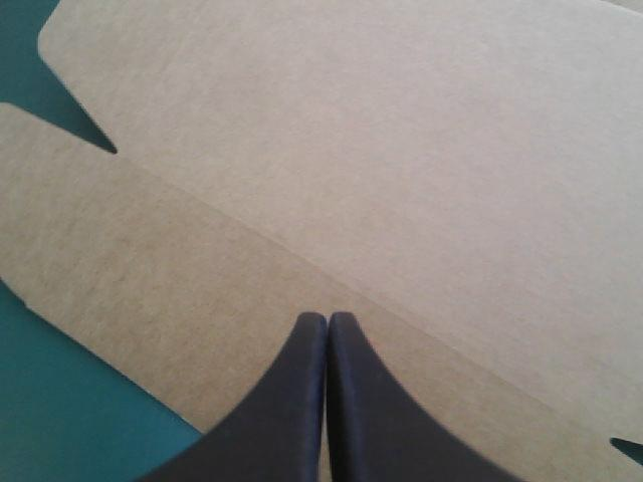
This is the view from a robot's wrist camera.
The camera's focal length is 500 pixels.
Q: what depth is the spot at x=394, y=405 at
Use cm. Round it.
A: I'd estimate 8cm.
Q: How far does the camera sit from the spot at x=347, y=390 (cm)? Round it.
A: Depth: 8cm.
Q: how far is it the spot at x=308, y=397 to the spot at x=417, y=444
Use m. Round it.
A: The distance is about 0.02m.
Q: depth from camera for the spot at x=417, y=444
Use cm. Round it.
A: Around 7cm.
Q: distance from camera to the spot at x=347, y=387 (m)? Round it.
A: Close to 0.09m.
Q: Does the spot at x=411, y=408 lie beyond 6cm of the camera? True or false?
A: true
